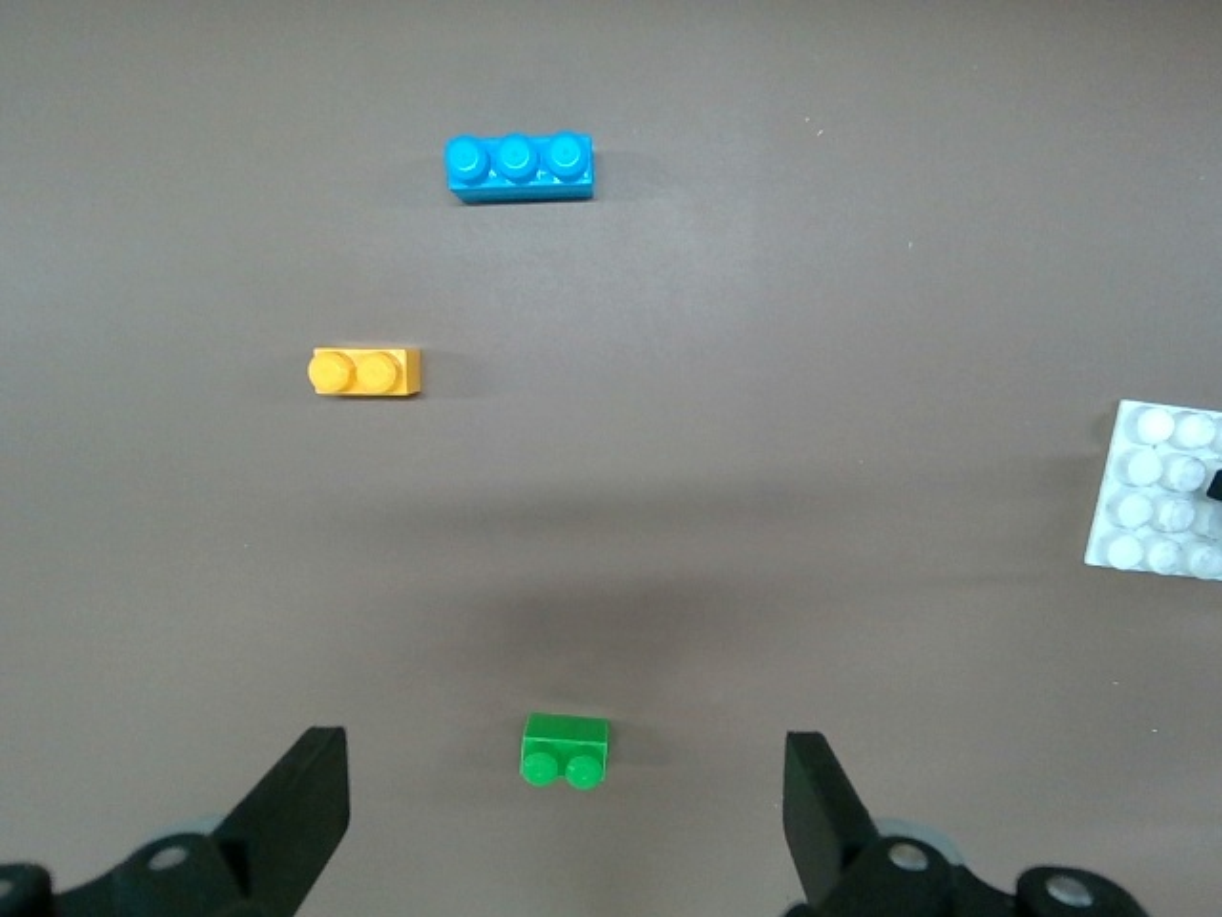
Which side of the image centre is crowded by the yellow block at pixel (340,371), left or right?
A) right
B) left

B)

Suppose the camera faces due south. Is the green brick at pixel (566,746) on the east or west side of the yellow block at pixel (340,371)?
A) east
B) west

B)

If the picture were mirrored top-to-bottom, would the yellow block at pixel (340,371) then sit nearer the bottom edge than the green brick at pixel (566,746)?
A) yes
B) no

A)

